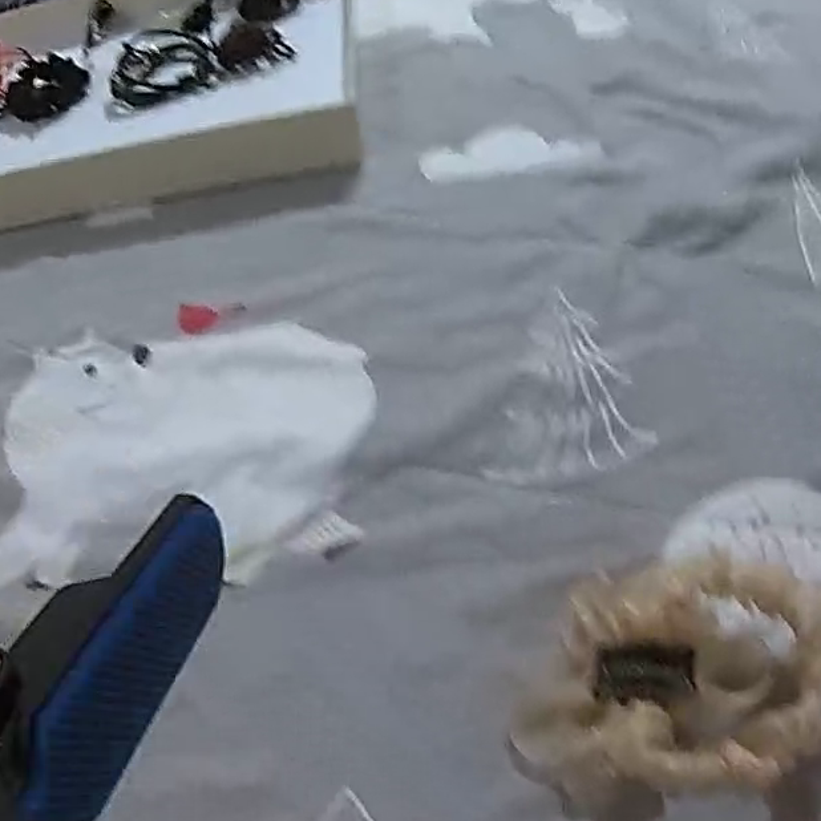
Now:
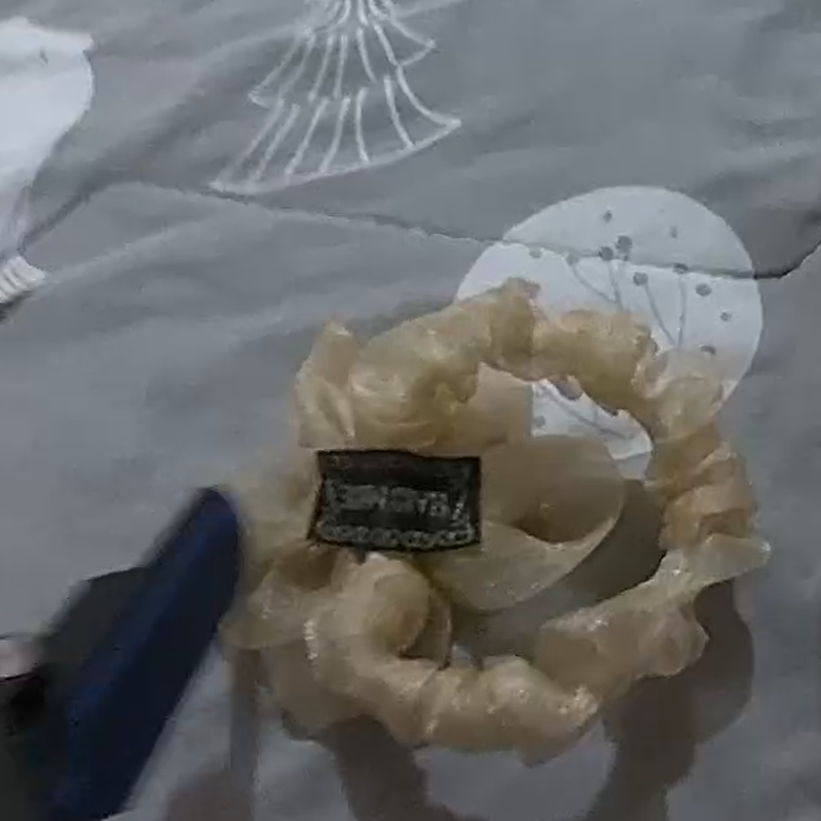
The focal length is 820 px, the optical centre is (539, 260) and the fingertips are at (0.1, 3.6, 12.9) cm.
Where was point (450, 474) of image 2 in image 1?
[676, 657]
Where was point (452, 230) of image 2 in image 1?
[655, 509]
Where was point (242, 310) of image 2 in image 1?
[522, 561]
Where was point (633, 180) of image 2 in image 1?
[768, 474]
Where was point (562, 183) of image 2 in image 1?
[723, 478]
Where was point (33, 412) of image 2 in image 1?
[369, 624]
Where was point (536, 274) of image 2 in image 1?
[714, 537]
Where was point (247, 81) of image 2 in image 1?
[501, 400]
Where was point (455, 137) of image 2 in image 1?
[654, 450]
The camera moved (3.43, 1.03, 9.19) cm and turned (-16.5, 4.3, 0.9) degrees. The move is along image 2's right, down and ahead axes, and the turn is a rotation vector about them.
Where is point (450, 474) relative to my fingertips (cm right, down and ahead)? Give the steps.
Match in image 1: (676, 657)
Lens distortion: too large to triangulate
Estimated depth ≈ 11.8 cm
Right of the camera = (x - centre x) * depth / focal length = (450 - 539) * 11.8 / 820 = -1.3 cm
Down from the camera = (y - centre y) * depth / focal length = (474 - 260) * 11.8 / 820 = 3.1 cm
From the fingertips = (right, down, depth) - fingertips = (-1.3, 3.1, 11.8) - (0.1, 3.6, 12.9) = (-1.4, -0.5, -1.1) cm
Is that point where the fingertips would close? yes
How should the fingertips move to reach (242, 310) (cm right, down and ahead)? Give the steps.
Match in image 1: (522, 561)
Lens distortion: small
Without the rotation = (522, 561) rotated by (16.5, -4.3, -0.9) degrees = (465, 314)
Shift in x = 465 - 242 = 223 px
Pixels from centre = 465 - 539 = -74 px
Depth = (focal length * move right - pixels from centre * move ahead) / shift = (820 * 3.43 - (-74) * 9.19) / 223 = (2812.6 - (-680.06)) / 223 = 3492.66 / 223 = 15.7 cm
Right of the camera ≈ -6.0 cm
Down from the camera ≈ 1.0 cm
From the fingertips = (right, down, depth) - fingertips = (-6.0, 1.0, 15.7) - (0.1, 3.6, 12.9) = (-6.1, -2.6, 2.8) cm
Is that point where the fingertips would close? no
